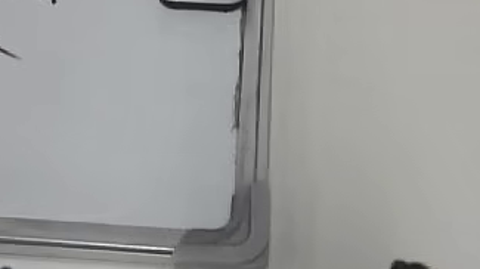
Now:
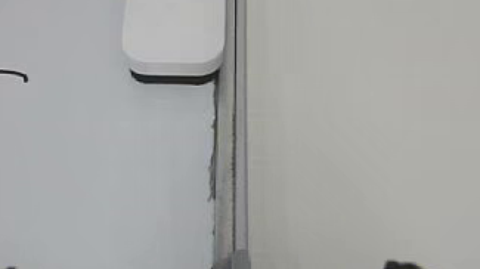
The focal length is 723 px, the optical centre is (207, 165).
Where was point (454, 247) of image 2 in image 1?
[470, 184]
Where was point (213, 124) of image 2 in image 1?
[239, 53]
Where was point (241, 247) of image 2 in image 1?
[262, 177]
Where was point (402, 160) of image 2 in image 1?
[425, 96]
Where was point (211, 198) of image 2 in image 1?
[235, 128]
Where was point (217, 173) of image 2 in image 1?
[241, 103]
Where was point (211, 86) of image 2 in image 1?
[239, 13]
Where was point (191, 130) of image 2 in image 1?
[217, 59]
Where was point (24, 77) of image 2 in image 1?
out of view
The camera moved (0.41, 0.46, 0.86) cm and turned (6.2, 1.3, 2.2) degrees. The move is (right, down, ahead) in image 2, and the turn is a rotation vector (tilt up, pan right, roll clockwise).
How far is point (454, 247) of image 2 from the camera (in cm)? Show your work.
In image 1: (470, 184)
Lens distortion: small
Corrected for the turn = (470, 184) rotated by (-6.2, -1.3, -2.2) degrees = (456, 252)
Disparity in y = 252 - 247 = 5 px, too small to triangulate
Depth by eye ≈ 38.2 cm
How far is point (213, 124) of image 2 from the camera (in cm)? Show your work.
In image 1: (239, 53)
Lens distortion: small
Corrected for the turn = (239, 53) rotated by (-6.2, -1.3, -2.2) degrees = (220, 131)
Disparity in x = 220 - 213 = 7 px, too small to triangulate
Depth by eye ≈ 42.6 cm
